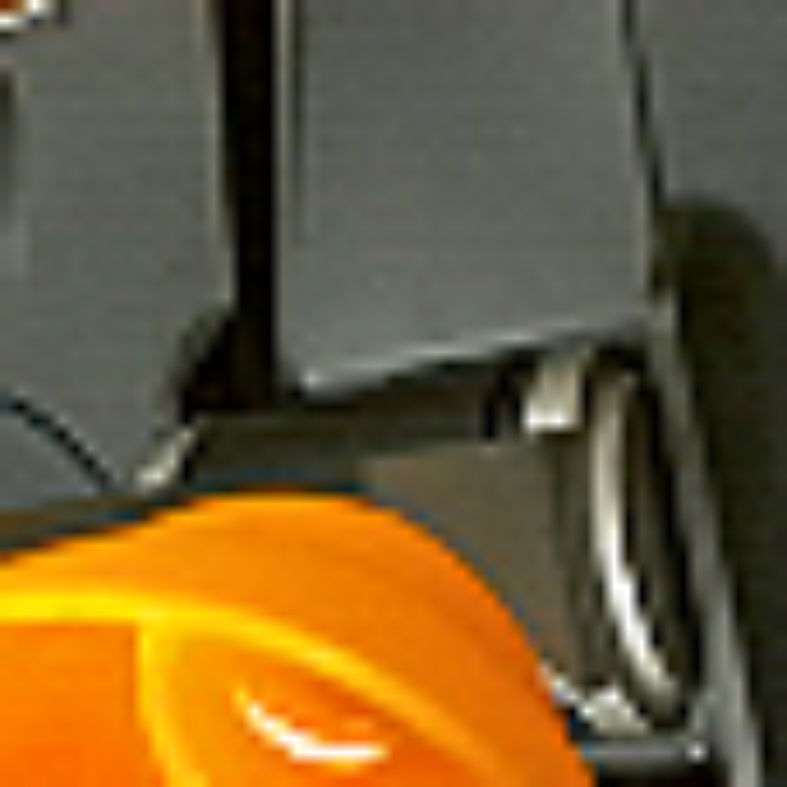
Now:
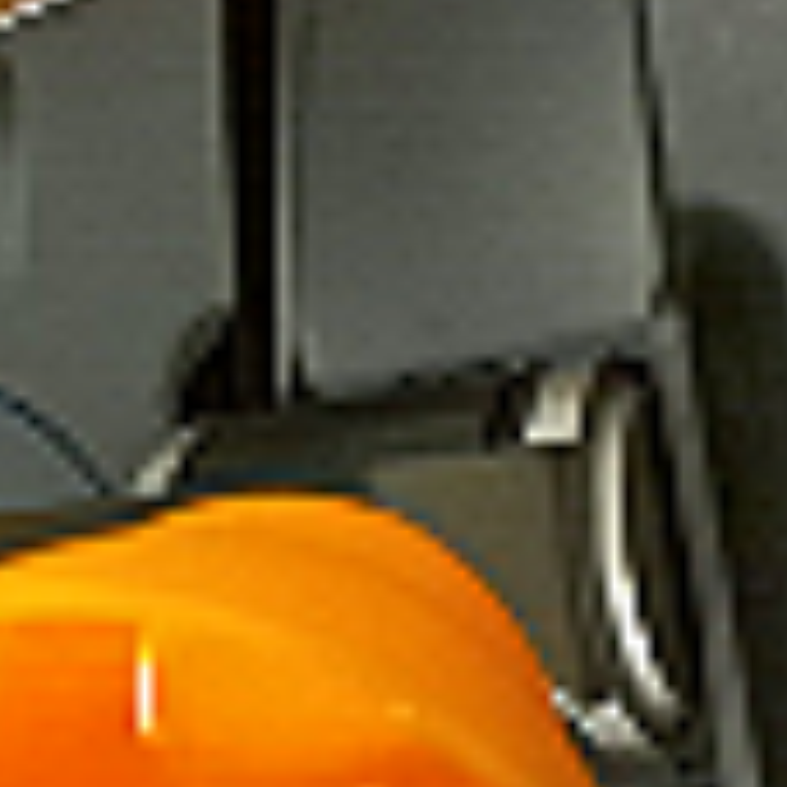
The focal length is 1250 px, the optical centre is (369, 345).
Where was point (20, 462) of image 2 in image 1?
[27, 462]
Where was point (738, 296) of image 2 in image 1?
[730, 284]
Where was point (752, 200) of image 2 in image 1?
[740, 190]
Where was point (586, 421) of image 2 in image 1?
[585, 405]
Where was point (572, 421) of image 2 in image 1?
[571, 405]
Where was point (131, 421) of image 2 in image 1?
[132, 420]
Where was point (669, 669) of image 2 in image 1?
[669, 657]
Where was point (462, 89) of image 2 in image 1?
[454, 86]
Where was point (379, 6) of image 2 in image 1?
[370, 5]
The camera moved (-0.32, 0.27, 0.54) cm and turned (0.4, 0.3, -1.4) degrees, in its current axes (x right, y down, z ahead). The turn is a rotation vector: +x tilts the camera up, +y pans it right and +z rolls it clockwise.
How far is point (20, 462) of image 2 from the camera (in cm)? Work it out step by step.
In image 1: (27, 462)
Lens distortion: small
Corrected for the turn = (27, 462) rotated by (-0.4, -0.3, 1.4) degrees = (17, 462)
Parallax in x = 17 − 20 = -3 px, too small to triangulate
Depth ≈ 59.2 cm
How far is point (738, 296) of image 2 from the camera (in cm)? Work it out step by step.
In image 1: (730, 284)
Lens distortion: small
Corrected for the turn = (730, 284) rotated by (-0.4, -0.3, 1.4) degrees = (724, 302)
Parallax in x = 724 − 738 = -14 px
Pixels from centre = 724 − 369 = 355 px
Depth = (focal length × move right − pixels from centre × move ahead) ÷ parallax = (1250 × (-0.32) − 355 × 0.54) ÷ (-14) = (-400 − 191.7) ÷ (-14) = -591.7 ÷ (-14) = 42.3 cm
